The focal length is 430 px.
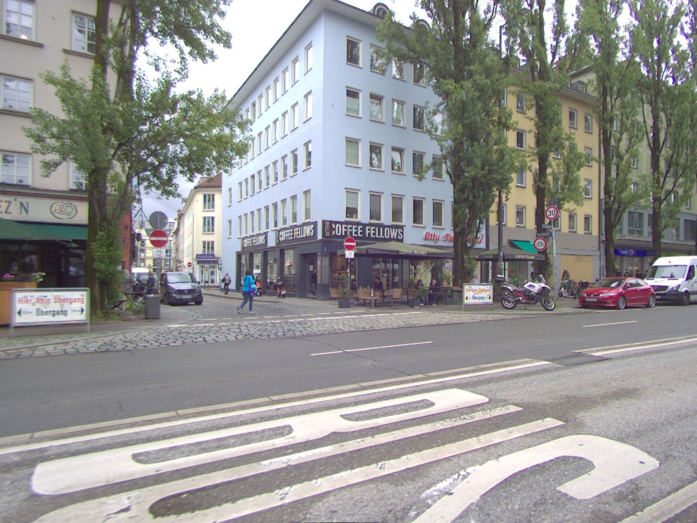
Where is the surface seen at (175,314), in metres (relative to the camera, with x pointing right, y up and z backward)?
(-6.04, -1.77, -14.93)

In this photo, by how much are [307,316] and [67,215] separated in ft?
39.7

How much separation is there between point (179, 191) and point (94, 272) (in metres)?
3.64

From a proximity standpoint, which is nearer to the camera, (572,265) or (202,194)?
(572,265)

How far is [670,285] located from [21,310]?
88.4 ft

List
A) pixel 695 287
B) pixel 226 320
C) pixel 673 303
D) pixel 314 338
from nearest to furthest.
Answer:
pixel 314 338 → pixel 226 320 → pixel 673 303 → pixel 695 287

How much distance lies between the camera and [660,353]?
23.1 feet

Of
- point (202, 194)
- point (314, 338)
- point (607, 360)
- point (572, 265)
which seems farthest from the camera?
point (202, 194)

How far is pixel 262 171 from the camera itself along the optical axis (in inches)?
1292

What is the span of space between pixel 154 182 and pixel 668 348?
654 inches

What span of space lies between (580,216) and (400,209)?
19.7 meters

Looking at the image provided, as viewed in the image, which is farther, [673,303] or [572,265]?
[572,265]

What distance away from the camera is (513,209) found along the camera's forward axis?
109 ft

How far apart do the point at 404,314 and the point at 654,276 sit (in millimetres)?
16673

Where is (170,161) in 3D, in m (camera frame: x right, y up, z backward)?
(-6.46, 3.49, -15.57)

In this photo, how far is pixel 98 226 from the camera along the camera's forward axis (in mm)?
13478

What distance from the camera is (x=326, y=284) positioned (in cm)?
2451

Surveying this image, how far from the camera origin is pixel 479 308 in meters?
16.5

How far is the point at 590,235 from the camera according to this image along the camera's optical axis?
38.3 metres

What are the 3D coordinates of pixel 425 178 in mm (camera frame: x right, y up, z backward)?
(5135, 5281, -28545)

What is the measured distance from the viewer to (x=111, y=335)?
994 centimetres

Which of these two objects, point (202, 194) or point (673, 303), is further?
point (202, 194)

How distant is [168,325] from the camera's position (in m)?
11.4
